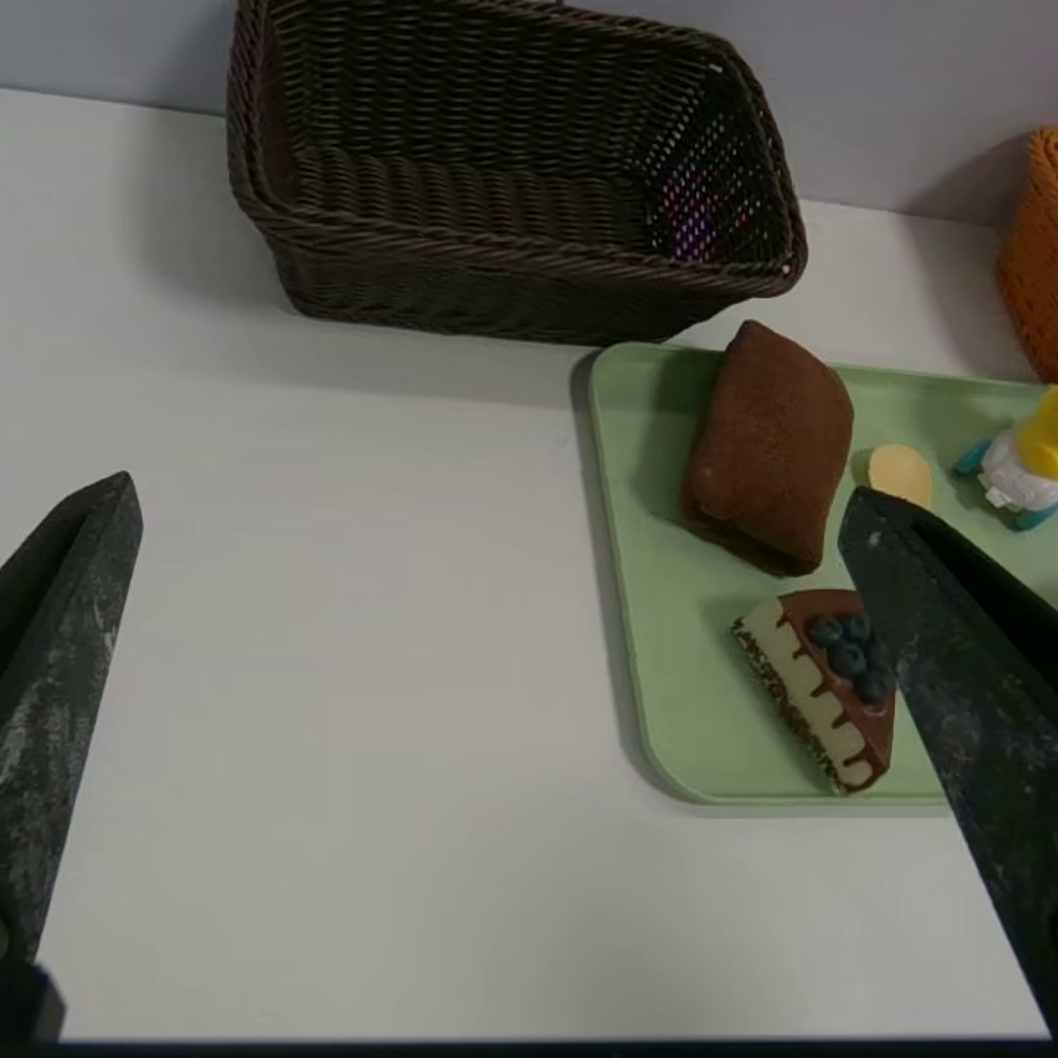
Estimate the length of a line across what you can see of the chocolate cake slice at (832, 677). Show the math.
Physical size: about 8.6 cm
Edges: (784, 595), (887, 768)
Size in the image = sqrt((887 - 784)^2 + (768 - 595)^2) = 201 px
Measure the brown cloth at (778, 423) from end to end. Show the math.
Physical size: about 11.8 cm
Edges: (742, 557), (800, 347)
Size in the image = sqrt((800 - 742)^2 + (557 - 347)^2) = 218 px
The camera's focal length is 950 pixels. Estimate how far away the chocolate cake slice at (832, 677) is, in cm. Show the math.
Depth = focal length * physical size / size in the image = 950 * 8.6 / 201 = 40.6 cm
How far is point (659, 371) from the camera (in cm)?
55.1
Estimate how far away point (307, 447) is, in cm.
48.4
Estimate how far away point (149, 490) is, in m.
0.456
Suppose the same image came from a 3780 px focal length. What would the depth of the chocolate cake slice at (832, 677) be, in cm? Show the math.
Depth = focal length * physical size / size in the image = 3780 * 8.6 / 201 = 161.7 cm
